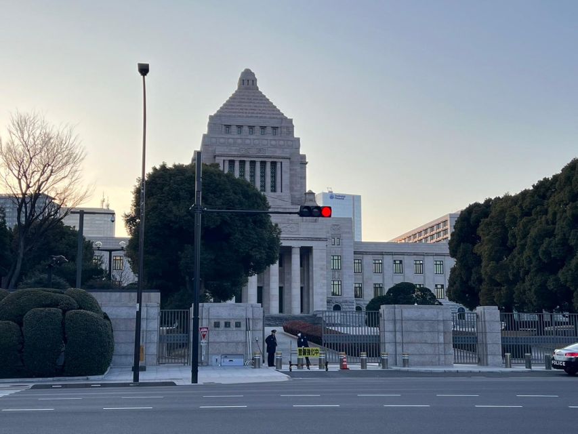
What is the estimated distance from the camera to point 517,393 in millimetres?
17394

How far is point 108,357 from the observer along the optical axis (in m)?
25.9

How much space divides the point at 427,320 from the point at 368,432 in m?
21.1

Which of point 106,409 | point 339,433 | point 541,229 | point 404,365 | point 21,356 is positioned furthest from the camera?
point 541,229

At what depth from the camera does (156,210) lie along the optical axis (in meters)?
52.0

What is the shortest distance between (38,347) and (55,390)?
4390 mm

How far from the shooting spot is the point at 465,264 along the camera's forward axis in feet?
202

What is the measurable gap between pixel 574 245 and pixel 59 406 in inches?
1542

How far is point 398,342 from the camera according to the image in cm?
3088

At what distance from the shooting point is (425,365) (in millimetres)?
30863

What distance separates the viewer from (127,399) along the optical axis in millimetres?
16404

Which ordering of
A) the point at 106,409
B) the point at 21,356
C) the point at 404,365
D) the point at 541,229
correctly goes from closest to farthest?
1. the point at 106,409
2. the point at 21,356
3. the point at 404,365
4. the point at 541,229

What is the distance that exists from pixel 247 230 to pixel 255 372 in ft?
87.8

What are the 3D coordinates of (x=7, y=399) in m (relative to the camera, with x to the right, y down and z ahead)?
(-7.15, 4.61, 16.86)

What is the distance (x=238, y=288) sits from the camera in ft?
182

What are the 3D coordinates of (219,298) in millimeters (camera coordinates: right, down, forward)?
(-5705, 6683, 54872)

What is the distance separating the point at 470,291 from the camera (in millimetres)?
61821

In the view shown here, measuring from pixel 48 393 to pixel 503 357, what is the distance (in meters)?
26.1

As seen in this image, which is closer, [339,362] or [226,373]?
[226,373]

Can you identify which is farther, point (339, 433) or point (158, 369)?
point (158, 369)

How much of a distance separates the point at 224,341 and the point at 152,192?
25.8 metres

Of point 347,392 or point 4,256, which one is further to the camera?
point 4,256

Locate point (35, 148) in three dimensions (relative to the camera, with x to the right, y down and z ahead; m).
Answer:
(-13.76, -3.73, 36.09)
